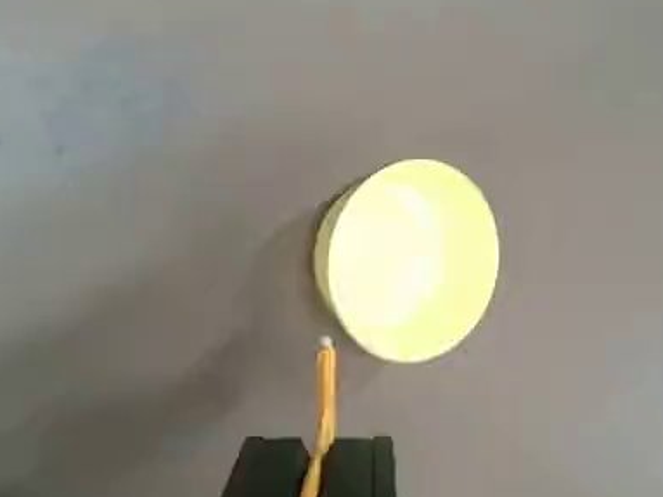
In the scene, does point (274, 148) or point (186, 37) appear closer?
point (186, 37)

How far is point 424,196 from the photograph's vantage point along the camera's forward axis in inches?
16.79

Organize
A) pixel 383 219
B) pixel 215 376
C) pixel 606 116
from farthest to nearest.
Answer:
pixel 606 116, pixel 383 219, pixel 215 376

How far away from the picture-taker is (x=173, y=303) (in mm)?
374

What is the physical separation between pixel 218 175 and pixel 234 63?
6.3cm

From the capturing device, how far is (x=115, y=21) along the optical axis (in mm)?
350

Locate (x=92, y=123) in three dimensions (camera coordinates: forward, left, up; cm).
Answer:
(34.9, 12.2, 6.4)

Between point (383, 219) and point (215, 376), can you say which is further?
point (383, 219)

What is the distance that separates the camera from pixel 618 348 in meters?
0.537

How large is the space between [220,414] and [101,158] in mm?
158

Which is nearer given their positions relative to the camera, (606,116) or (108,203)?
(108,203)

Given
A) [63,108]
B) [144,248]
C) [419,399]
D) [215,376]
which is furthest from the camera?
[419,399]

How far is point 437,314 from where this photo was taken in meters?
0.426

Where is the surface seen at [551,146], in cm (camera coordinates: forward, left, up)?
(48.7, -16.2, 7.5)

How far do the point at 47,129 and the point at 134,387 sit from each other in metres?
0.142

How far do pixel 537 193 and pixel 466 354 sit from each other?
0.423 feet

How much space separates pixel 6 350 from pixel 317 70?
0.750ft

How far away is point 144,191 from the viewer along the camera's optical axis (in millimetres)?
363

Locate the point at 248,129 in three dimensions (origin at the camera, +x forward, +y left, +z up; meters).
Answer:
(0.385, 0.047, 0.068)

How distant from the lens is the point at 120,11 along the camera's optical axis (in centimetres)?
35.0

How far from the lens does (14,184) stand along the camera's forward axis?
335 mm

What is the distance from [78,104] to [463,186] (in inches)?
8.56

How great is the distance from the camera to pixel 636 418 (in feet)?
1.821
